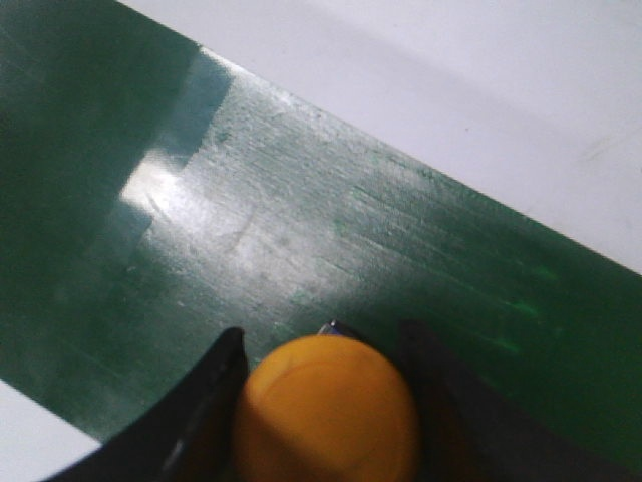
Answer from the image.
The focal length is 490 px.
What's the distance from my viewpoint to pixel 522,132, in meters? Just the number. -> 0.261
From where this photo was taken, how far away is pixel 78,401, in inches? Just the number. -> 7.1
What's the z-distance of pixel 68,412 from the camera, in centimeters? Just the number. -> 18.0
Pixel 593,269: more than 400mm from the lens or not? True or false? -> False.
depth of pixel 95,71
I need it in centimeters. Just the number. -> 20.0
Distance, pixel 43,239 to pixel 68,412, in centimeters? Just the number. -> 6.5
